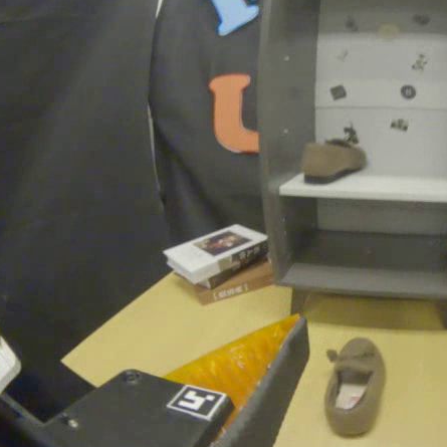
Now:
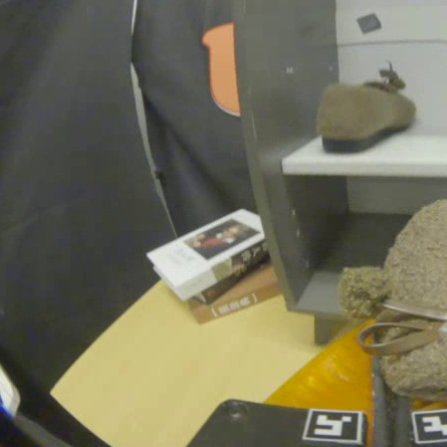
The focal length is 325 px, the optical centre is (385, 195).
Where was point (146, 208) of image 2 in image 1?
[151, 220]
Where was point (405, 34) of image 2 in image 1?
[362, 102]
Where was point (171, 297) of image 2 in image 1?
[179, 285]
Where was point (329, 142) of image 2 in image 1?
[308, 177]
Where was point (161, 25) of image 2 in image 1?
[173, 66]
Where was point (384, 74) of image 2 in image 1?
[346, 131]
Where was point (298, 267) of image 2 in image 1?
[284, 257]
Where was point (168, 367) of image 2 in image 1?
[177, 333]
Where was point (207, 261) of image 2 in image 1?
[213, 257]
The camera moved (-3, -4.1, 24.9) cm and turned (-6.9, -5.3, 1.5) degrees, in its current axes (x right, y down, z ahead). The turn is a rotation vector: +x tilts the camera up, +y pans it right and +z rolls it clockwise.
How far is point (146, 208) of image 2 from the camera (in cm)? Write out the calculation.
Same point in image 1: (151, 220)
Lens distortion: too large to triangulate
Depth by eye ≈ 83.8 cm
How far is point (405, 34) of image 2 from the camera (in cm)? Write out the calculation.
Same point in image 1: (362, 102)
Lens distortion: too large to triangulate
Depth by eye ≈ 48.0 cm
